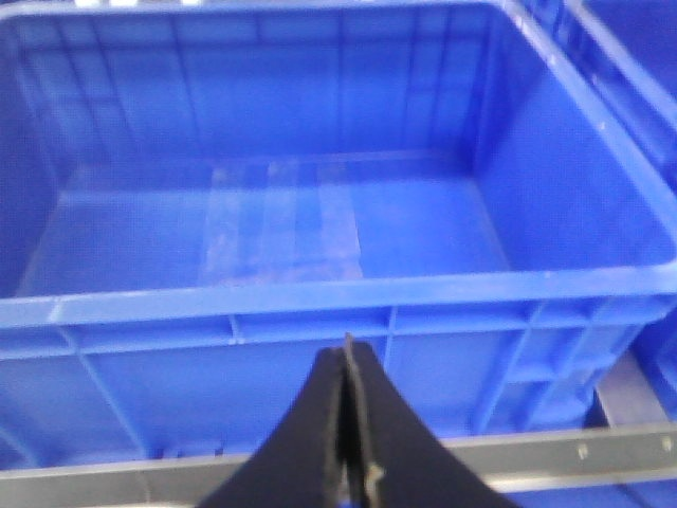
Q: How far is the fingertip position from the blue crate at (240,184)? Answer in cm.
A: Approximately 41.8 cm.
